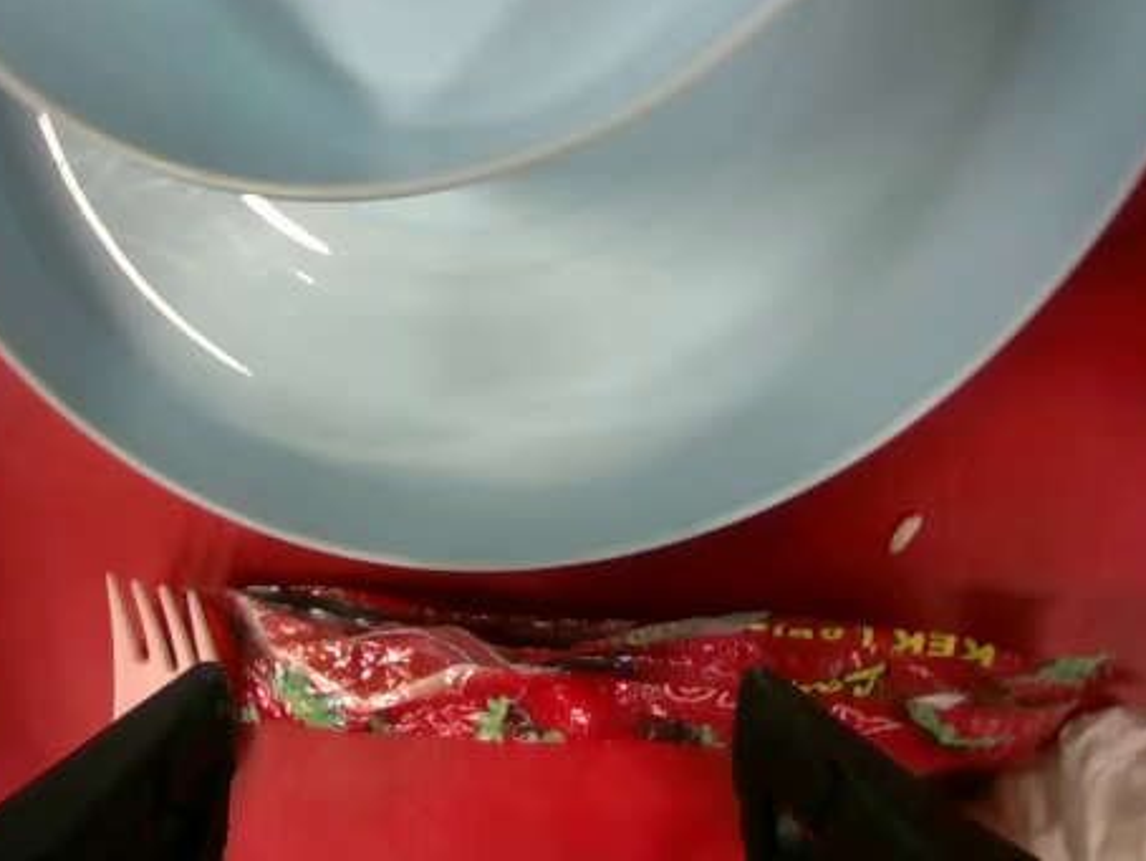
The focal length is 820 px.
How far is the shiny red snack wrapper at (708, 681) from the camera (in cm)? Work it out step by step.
Actual size ~ 14.0 cm
Opposite edges: (242, 649), (1083, 708)
Size in the image = sqrt((1083 - 242)**2 + (708 - 649)**2) = 843 px
Depth = focal length * actual size / size in the image = 820 * 14.0 / 843 = 13.6 cm
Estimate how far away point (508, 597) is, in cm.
14.4
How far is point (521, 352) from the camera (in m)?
0.132
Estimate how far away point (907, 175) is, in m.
0.111
